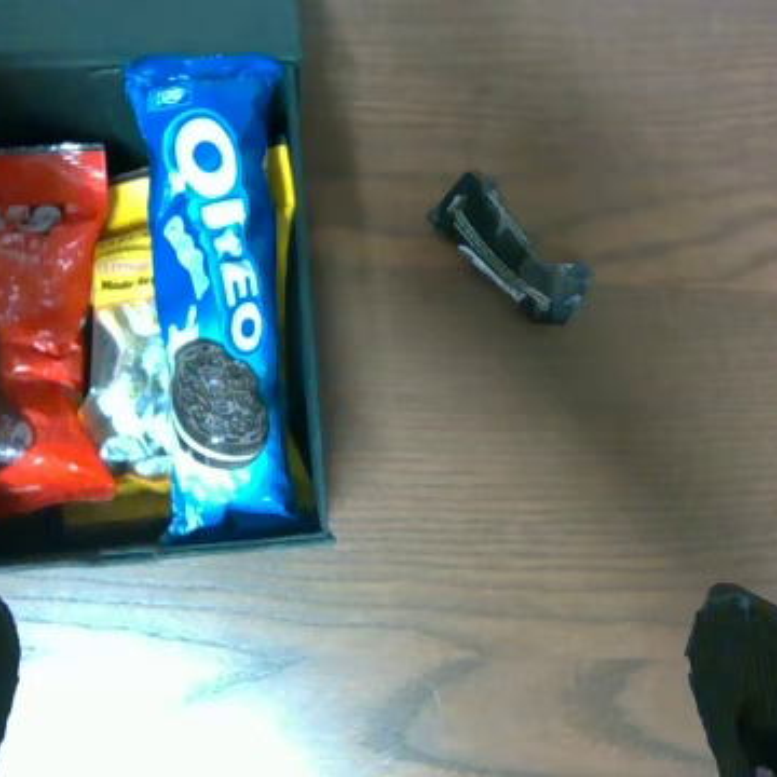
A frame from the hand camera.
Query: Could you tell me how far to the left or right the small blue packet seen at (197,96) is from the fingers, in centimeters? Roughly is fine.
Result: 5 to the left
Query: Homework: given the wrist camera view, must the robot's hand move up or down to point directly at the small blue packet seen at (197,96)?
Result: up
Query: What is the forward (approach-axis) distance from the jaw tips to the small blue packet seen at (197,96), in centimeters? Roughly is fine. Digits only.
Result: 20
